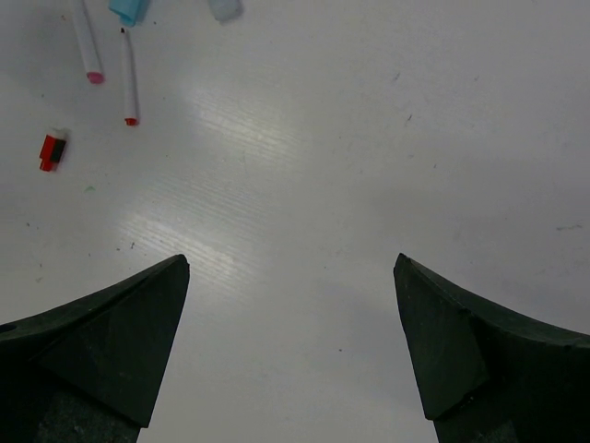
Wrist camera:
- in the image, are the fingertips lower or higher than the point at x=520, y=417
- Higher.
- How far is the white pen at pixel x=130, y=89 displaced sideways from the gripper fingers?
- 154 millimeters to the left.
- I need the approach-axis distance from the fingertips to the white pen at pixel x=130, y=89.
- 220 millimeters.
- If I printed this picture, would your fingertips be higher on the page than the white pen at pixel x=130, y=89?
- No.
